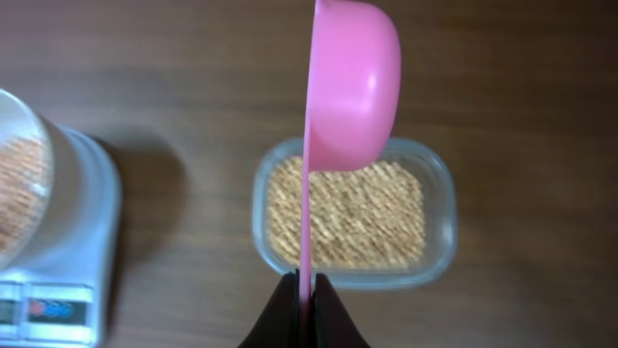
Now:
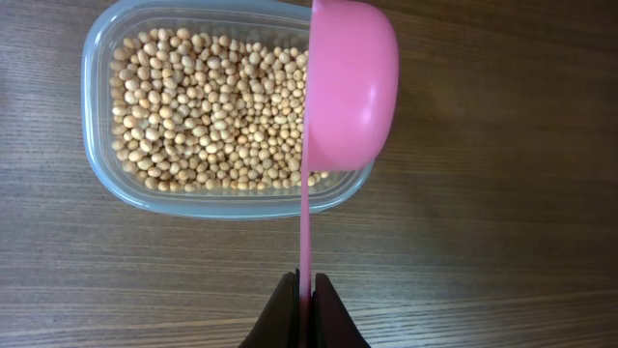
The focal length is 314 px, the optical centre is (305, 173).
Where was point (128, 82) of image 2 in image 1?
[278, 190]
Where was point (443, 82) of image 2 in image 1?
[514, 175]
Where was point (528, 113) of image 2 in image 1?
[614, 199]
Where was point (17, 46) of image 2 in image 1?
[205, 169]
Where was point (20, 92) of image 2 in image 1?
[203, 196]
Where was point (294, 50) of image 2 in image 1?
[384, 162]
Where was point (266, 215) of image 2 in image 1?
[370, 284]
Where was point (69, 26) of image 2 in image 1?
[234, 154]
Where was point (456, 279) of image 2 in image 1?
out of view
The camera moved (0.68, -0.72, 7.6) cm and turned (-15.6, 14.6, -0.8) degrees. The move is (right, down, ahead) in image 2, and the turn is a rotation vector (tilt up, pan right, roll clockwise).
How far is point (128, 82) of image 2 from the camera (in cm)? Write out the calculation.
Match in image 1: (278, 190)
Lens distortion: small
With the camera's turn undone = (278, 190) rotated by (15.6, -14.6, 0.8) degrees = (192, 100)
Disparity in x = 192 - 128 = 64 px
Pixels from centre = 192 - 305 = -113 px
Depth = (focal length · move right - pixels from centre · move ahead) / disparity = (314 · 0.68 - (-113) · 7.6) / 64 = (213.52 - (-858.8)) / 64 = 1072.32 / 64 = 16.8 cm
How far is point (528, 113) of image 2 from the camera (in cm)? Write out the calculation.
Match in image 1: (614, 199)
Lens distortion: small
With the camera's turn undone = (614, 199) rotated by (15.6, -14.6, 0.8) degrees = (489, 118)
Disparity in x = 489 - 528 = -39 px
Pixels from centre = 489 - 305 = 184 px
Depth = (focal length · move right - pixels from centre · move ahead) / disparity = (314 · 0.68 - 184 · 7.6) / (-39) = (213.52 - 1398.4) / (-39) = -1184.88 / (-39) = 30.4 cm
